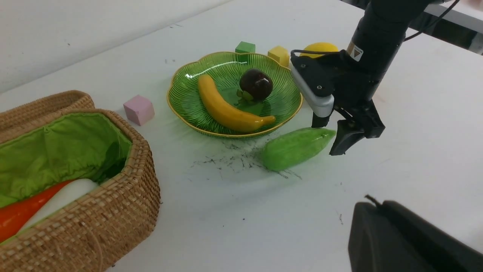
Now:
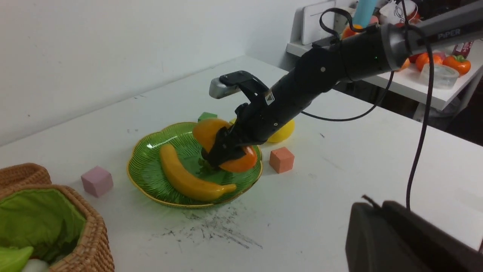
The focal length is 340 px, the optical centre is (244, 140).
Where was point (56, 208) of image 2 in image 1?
[102, 133]
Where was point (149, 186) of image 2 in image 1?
[189, 115]
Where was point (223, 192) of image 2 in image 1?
[262, 123]
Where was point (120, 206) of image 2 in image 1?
[161, 134]
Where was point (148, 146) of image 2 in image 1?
[186, 76]
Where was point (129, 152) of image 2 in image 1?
[168, 82]
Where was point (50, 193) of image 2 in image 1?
[95, 117]
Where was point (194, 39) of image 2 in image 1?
out of view
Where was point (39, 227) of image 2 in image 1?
[88, 151]
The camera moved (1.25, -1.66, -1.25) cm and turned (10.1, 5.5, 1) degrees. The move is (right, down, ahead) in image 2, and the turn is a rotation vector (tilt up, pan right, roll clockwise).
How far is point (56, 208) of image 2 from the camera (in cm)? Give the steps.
Match in image 1: (102, 133)
Lens distortion: small
Corrected for the turn = (102, 133) rotated by (-10.1, -5.5, -1) degrees = (60, 197)
Disparity in y = 197 - 208 = -11 px
Pixels from centre = 197 - 140 = 57 px
Depth = (focal length × move down - pixels from centre × move ahead) / disparity = (340 × (-1.66) - 57 × (-1.25)) / (-11) = (-564.4 - (-71.25)) / (-11) = -493.15 / (-11) = 44.8 cm
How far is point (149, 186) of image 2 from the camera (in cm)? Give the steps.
Match in image 1: (189, 115)
Lens distortion: small
Corrected for the turn = (189, 115) rotated by (-10.1, -5.5, -1) degrees = (155, 177)
Disparity in y = 177 - 186 = -9 px, too small to triangulate
Estimated depth ≈ 59.3 cm
